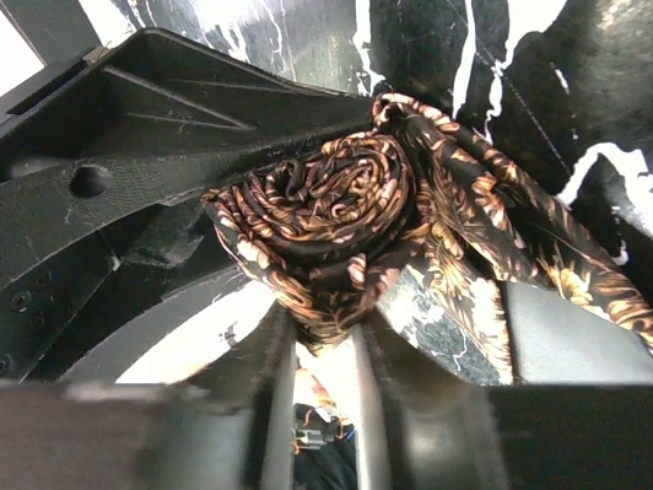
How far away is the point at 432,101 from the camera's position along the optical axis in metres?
0.125

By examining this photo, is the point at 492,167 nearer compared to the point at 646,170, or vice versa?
the point at 646,170

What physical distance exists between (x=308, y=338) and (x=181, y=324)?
0.058 meters

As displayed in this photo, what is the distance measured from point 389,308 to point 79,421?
241 millimetres

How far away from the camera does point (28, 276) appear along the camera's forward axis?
13.4 cm

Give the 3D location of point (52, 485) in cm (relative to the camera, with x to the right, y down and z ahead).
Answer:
(-1.8, 1.5, 3.1)

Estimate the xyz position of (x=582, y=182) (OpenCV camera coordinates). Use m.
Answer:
(0.054, -0.013, 0.100)

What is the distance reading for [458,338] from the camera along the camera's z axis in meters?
0.211

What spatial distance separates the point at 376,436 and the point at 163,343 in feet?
0.376

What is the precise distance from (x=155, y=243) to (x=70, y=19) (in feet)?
1.055

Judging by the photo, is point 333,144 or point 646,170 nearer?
point 646,170

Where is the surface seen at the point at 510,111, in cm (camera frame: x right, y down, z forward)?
(4.0, -2.9, 10.5)

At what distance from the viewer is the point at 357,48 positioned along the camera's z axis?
0.454 feet

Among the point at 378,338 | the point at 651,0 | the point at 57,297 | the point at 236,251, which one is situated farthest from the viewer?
the point at 57,297

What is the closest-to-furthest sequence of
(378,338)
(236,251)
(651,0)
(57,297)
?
(651,0), (378,338), (236,251), (57,297)

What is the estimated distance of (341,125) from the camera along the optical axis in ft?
0.450

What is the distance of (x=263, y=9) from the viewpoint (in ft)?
0.566

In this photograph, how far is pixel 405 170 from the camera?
0.424 ft

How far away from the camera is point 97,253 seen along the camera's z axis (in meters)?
0.158

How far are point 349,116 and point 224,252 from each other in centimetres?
6.1

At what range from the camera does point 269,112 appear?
141 mm

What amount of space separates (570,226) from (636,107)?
32 millimetres
